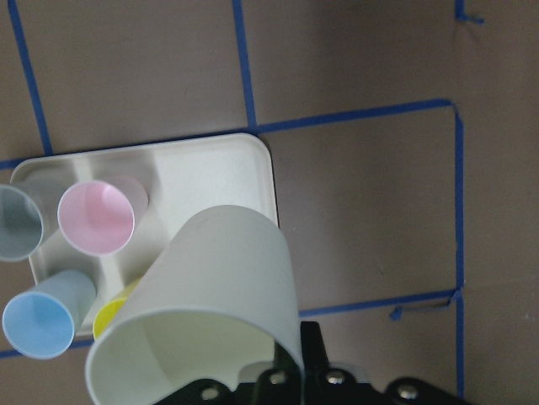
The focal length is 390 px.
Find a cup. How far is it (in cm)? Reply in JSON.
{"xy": [42, 318], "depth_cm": 45.3}
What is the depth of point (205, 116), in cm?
44.7
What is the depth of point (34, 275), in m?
0.488
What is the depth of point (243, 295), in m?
0.126
